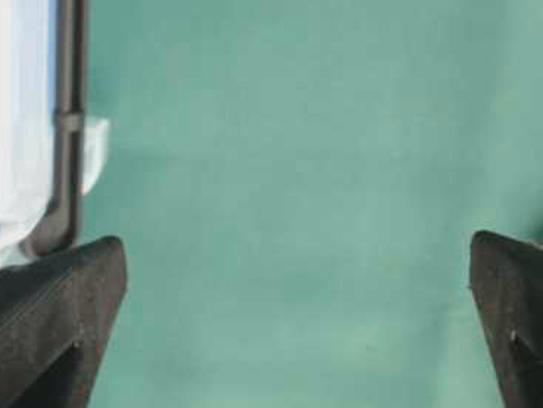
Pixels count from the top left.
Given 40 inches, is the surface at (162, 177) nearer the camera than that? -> Yep.
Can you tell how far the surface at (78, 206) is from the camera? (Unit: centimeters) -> 30 centimeters.
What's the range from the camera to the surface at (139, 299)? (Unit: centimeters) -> 44 centimeters.
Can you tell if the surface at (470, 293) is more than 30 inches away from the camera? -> Nope.
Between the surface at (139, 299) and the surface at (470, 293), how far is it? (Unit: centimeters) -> 15 centimeters.
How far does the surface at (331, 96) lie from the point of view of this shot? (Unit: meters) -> 0.39 meters.
